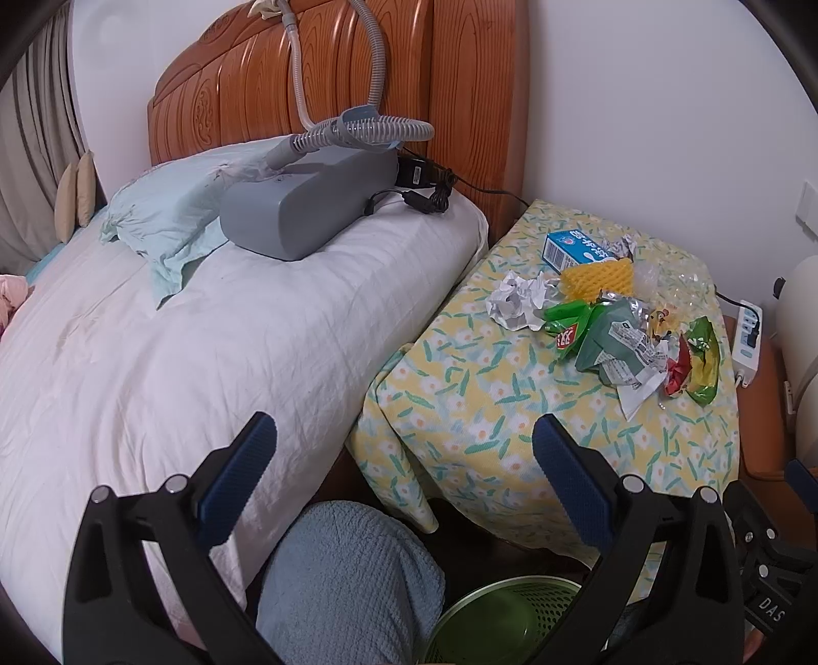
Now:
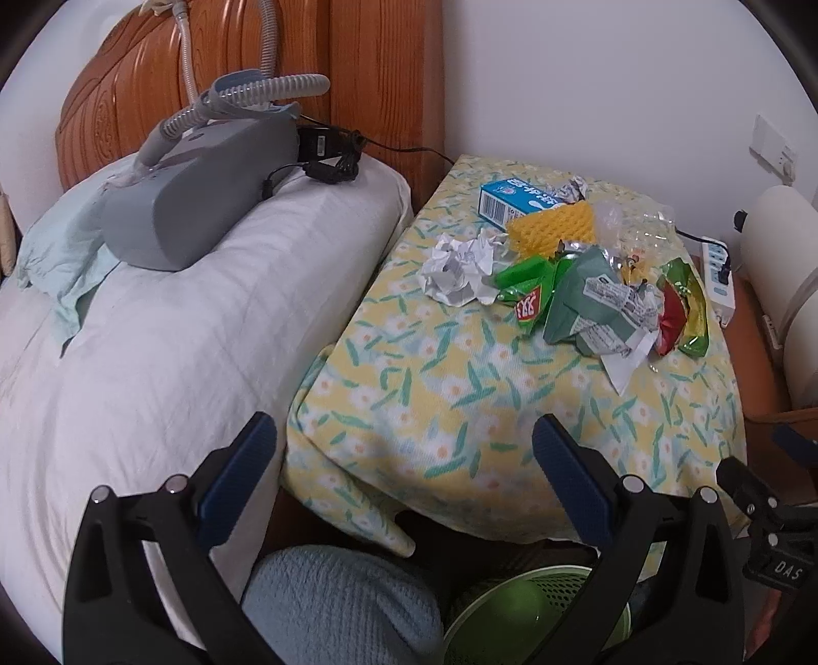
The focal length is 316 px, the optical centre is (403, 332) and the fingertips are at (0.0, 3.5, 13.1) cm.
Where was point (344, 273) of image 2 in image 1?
[427, 290]
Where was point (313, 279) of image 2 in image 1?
[404, 290]
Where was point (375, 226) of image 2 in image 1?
[456, 255]
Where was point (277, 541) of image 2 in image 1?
[328, 493]
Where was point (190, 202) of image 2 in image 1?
[309, 209]
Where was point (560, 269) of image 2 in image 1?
[595, 312]
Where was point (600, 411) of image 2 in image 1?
[608, 429]
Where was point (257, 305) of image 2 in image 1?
[360, 302]
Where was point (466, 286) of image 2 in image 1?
[521, 315]
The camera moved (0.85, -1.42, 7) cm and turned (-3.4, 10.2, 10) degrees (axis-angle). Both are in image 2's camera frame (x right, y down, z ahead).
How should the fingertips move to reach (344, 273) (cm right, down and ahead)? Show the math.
Match in image 1: (427, 290)
Lens distortion: too large to triangulate
Depth by eye: about 27.5 cm
Right of the camera: about -5.3 cm
Down from the camera: about -5.3 cm
From the fingertips = (right, down, depth) - fingertips = (-5.3, -5.3, 27.5) - (0.0, 3.5, 13.1) = (-5.3, -8.8, 14.4) cm
Would the fingertips close on that exact spot? no
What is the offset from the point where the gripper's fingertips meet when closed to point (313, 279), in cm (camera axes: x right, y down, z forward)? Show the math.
Match in image 1: (404, 290)
Lens distortion: too large to triangulate
Depth by eye: about 24.8 cm
Right of the camera: about -7.4 cm
Down from the camera: about -4.3 cm
From the fingertips = (right, down, depth) - fingertips = (-7.4, -4.3, 24.8) - (0.0, 3.5, 13.1) = (-7.4, -7.8, 11.7) cm
Would the fingertips close on that exact spot? no
